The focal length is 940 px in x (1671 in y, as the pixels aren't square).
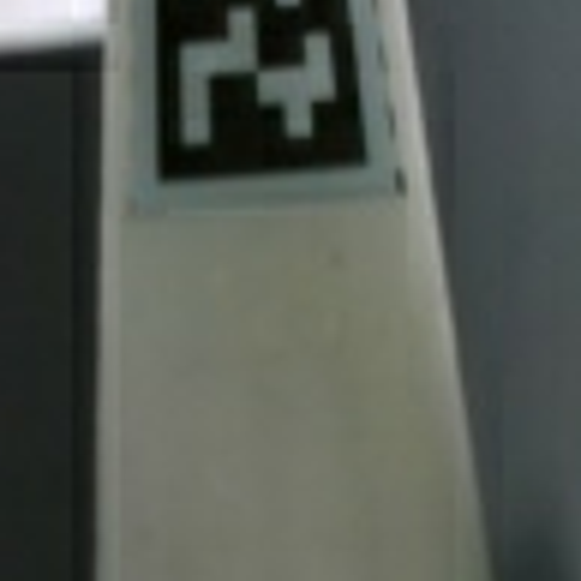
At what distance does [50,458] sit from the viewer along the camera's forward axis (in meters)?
0.327

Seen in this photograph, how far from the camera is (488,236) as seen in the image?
0.324 m

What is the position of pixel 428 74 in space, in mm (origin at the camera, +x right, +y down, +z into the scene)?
(43, -38, 297)

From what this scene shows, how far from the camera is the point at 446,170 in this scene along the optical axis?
0.312 metres

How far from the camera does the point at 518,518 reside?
0.377m

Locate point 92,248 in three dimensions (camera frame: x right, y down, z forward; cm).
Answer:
(-6.3, -0.8, 30.0)

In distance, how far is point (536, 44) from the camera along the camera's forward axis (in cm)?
30.0

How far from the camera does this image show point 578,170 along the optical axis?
12.61 inches

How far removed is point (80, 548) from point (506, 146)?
0.557 feet

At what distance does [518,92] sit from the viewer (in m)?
0.305

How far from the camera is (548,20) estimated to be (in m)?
0.298

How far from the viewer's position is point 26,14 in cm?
23.5

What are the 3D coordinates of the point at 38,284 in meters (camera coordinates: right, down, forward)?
(-0.081, -0.001, 0.301)
